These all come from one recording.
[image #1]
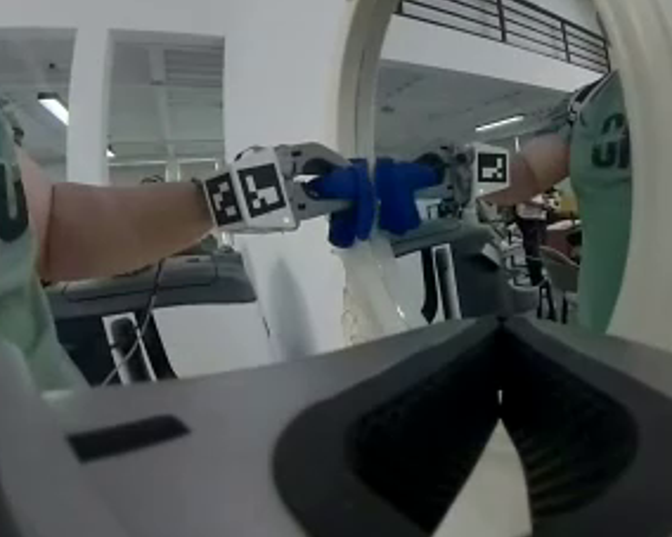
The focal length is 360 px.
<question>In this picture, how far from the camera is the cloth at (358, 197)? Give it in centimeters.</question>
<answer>49.9 cm</answer>
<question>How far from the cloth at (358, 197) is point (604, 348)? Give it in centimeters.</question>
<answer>44.0 cm</answer>
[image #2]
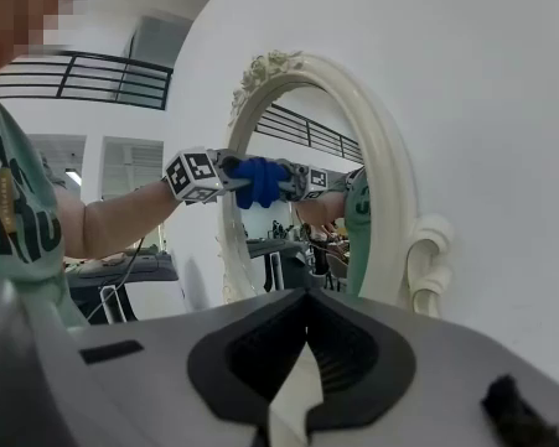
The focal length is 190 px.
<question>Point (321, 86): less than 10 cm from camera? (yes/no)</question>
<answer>no</answer>
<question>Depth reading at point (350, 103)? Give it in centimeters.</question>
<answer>21.4 cm</answer>
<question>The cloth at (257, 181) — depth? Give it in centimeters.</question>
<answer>42.5 cm</answer>
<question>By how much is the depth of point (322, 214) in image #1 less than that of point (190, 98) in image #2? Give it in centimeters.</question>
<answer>54.2 cm</answer>
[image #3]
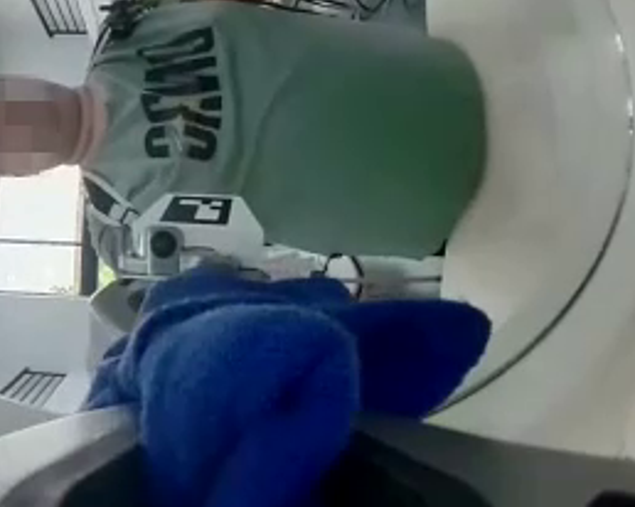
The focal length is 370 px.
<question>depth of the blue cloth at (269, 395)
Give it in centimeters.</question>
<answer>7.3 cm</answer>
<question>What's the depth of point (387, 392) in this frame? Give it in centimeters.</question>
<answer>11.7 cm</answer>
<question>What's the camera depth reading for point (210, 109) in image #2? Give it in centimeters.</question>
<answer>72.1 cm</answer>
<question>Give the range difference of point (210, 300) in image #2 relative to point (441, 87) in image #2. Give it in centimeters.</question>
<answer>75.1 cm</answer>
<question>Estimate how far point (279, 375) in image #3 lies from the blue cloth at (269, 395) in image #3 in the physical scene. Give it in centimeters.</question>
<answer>0.4 cm</answer>
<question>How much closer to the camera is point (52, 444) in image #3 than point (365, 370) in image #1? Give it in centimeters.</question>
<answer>2.8 cm</answer>
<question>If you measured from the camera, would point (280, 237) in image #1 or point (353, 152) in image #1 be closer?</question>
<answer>point (353, 152) in image #1</answer>
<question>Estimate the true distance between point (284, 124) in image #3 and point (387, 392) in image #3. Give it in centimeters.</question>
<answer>47.5 cm</answer>
